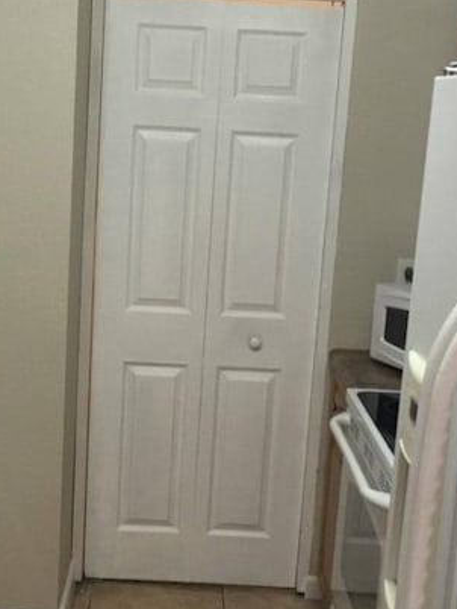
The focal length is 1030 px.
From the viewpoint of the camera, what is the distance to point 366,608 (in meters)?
2.58

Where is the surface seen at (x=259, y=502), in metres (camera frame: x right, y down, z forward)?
(0.11, 0.69, 3.55)

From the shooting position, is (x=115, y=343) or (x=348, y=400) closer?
(x=348, y=400)

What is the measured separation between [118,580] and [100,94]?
166cm

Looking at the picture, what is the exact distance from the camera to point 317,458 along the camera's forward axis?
11.5ft

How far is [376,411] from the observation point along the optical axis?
281cm

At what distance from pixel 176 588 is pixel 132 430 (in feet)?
1.93

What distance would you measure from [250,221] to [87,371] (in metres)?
0.74

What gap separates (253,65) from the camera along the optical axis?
3.27 meters

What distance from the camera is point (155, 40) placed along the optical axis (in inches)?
128

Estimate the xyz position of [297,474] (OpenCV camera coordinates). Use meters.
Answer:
(0.24, 0.59, 3.53)

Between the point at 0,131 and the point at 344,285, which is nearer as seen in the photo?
the point at 0,131

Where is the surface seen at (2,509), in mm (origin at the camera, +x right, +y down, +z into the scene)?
(-681, 618, 3045)

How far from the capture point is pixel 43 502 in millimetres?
3048

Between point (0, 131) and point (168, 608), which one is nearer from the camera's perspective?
point (0, 131)

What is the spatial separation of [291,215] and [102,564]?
1.37 metres

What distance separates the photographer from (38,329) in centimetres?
296

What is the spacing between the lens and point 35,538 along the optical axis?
307 centimetres

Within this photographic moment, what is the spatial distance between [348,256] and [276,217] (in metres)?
0.27

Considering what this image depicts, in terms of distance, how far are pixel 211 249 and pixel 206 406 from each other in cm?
54

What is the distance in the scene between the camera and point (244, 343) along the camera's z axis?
344cm
